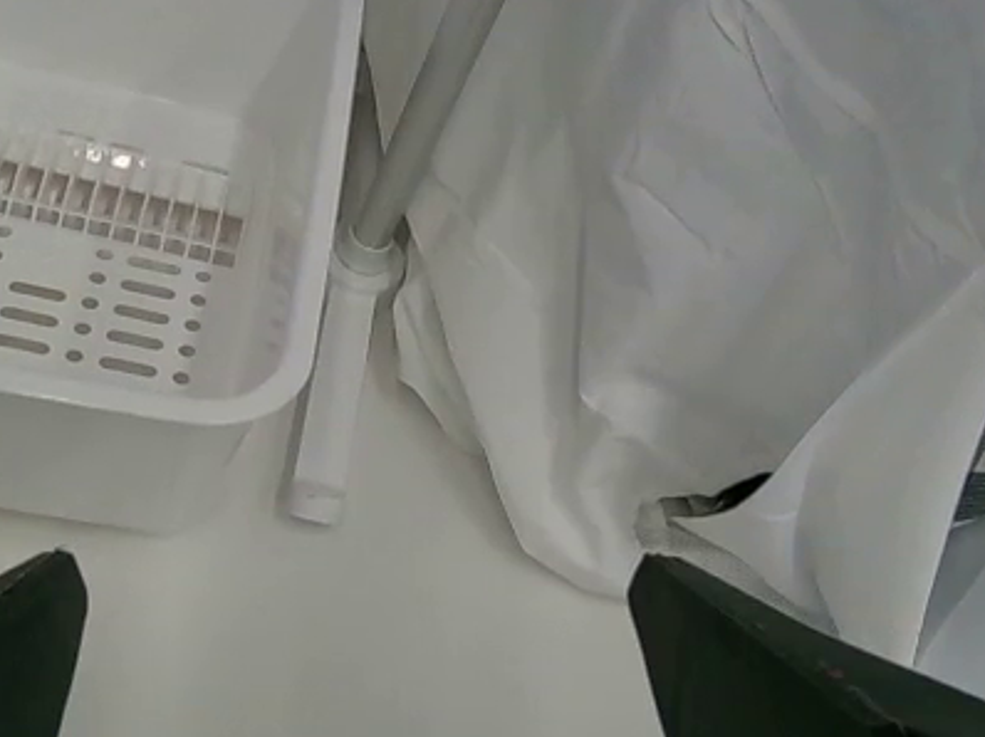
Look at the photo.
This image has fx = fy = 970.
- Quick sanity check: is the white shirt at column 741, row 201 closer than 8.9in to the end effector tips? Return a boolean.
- false
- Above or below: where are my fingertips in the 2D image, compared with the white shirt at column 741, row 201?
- below
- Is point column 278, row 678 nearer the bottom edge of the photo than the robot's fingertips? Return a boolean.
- true
